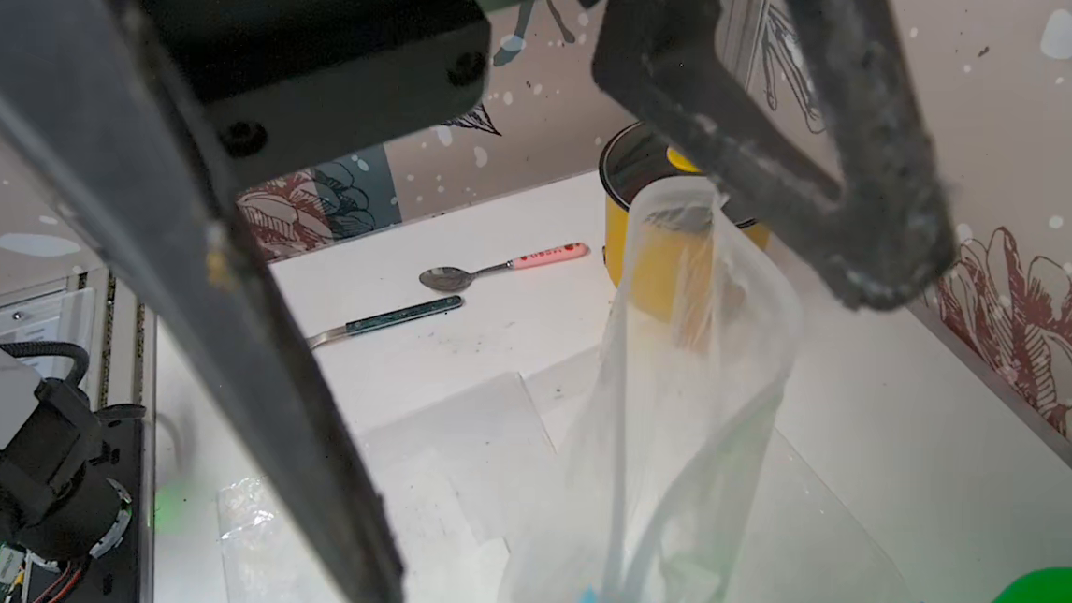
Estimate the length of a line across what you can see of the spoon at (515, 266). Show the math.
Actual span ~ 17.8 cm
Opposite edges: (423, 284), (586, 254)
Span in the image = sqrt((586 - 423)**2 + (284 - 254)**2) = 166 px
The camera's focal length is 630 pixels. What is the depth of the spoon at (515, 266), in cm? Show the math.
Depth = focal length * actual span / span in the image = 630 * 17.8 / 166 = 67.6 cm
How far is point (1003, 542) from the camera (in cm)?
48.1
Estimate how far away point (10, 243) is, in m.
0.642
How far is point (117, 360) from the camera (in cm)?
60.7
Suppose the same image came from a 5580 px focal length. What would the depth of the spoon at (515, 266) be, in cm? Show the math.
Depth = focal length * actual span / span in the image = 5580 * 17.8 / 166 = 598.3 cm
